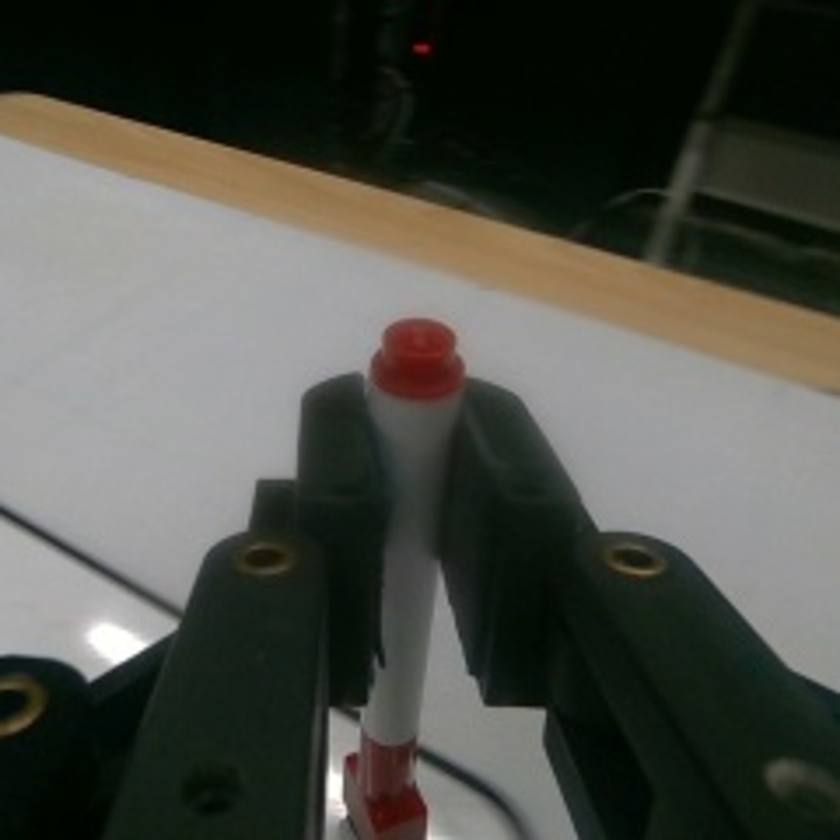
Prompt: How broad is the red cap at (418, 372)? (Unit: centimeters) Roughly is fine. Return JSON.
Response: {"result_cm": 1}

